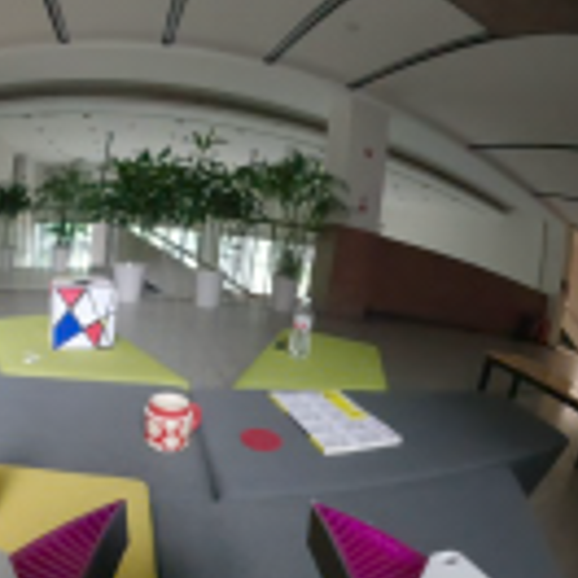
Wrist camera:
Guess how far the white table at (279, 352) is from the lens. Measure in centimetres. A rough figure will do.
Not in view
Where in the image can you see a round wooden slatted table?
Not in view
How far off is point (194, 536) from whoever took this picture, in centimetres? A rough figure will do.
44 cm
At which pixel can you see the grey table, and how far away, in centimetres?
(234, 510), 52 cm
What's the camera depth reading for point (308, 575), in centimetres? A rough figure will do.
40 cm
